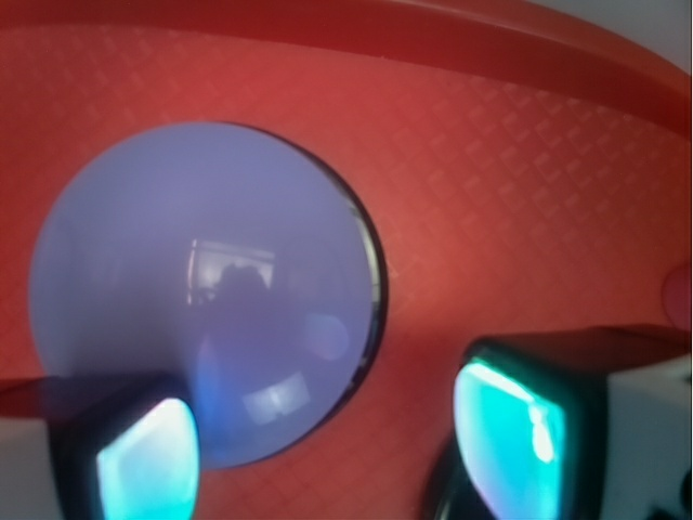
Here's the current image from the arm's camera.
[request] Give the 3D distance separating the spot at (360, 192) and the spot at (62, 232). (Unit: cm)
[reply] 7.7
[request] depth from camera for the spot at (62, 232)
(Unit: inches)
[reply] 2.9
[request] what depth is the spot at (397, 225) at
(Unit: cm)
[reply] 10.9
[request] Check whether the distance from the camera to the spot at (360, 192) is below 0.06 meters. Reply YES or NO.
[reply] NO
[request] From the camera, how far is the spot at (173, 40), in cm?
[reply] 10.7
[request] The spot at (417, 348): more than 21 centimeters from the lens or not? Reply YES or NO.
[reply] NO
